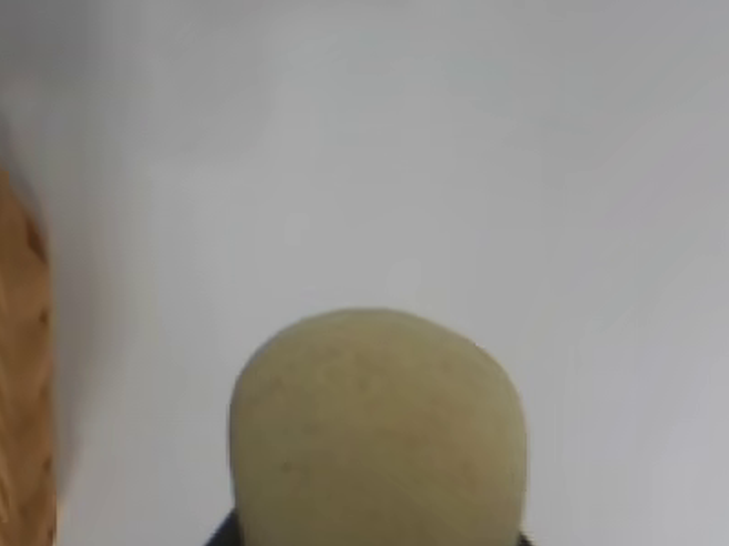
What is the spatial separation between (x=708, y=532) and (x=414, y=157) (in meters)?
0.145

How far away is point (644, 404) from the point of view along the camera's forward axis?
10.98 inches

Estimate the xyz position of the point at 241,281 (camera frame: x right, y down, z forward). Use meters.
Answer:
(-0.037, 0.002, 0.281)

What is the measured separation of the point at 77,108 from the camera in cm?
27.7

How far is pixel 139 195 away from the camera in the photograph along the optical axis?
28.0cm

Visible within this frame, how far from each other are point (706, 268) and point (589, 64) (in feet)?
0.223

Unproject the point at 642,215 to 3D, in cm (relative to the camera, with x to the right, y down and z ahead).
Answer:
(8.0, -1.7, 27.1)

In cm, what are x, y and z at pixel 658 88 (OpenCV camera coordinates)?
(8.3, -5.2, 26.6)

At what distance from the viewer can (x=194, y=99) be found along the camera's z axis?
0.275 metres

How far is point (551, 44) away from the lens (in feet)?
0.874

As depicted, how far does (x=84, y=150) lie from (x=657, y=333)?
17.7cm

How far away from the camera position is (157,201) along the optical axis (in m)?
0.280

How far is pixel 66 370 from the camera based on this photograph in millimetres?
288

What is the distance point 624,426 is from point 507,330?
0.046 meters

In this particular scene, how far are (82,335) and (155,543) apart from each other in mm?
71

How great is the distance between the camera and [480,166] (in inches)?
10.71

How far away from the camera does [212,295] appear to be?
0.926ft

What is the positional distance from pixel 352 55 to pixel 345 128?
21 millimetres
